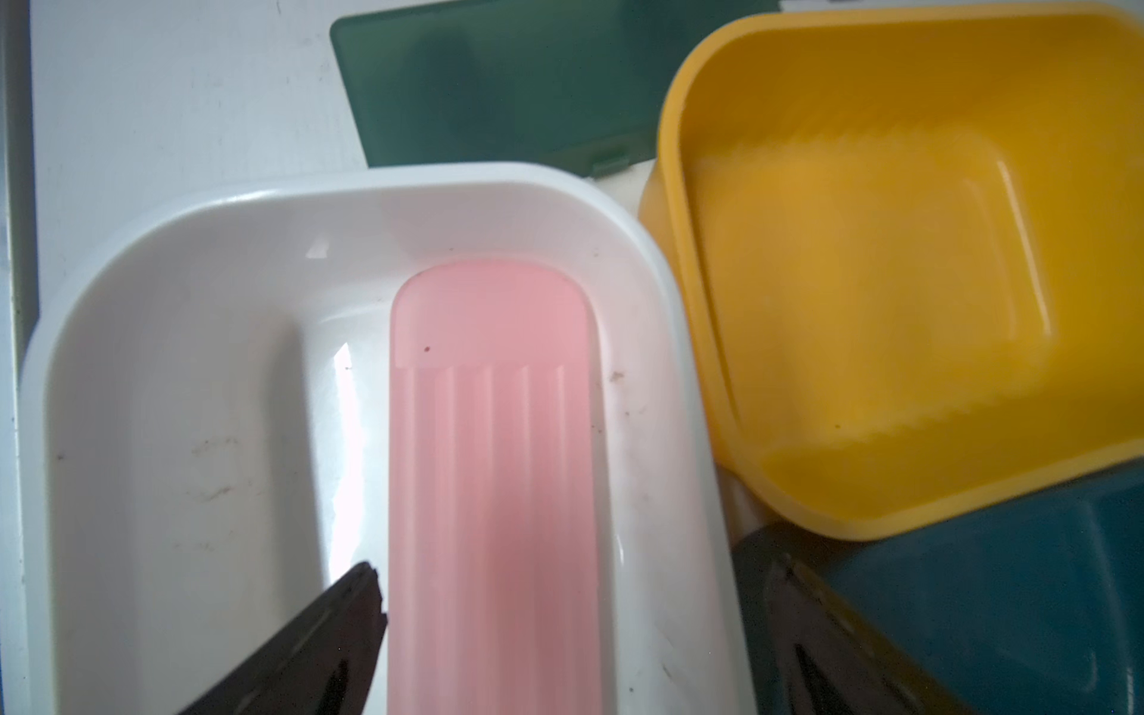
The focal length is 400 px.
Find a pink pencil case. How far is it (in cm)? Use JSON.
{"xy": [495, 495], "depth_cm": 14.6}
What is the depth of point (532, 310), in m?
0.155
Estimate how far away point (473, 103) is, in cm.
16.6
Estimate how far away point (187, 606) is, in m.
0.119
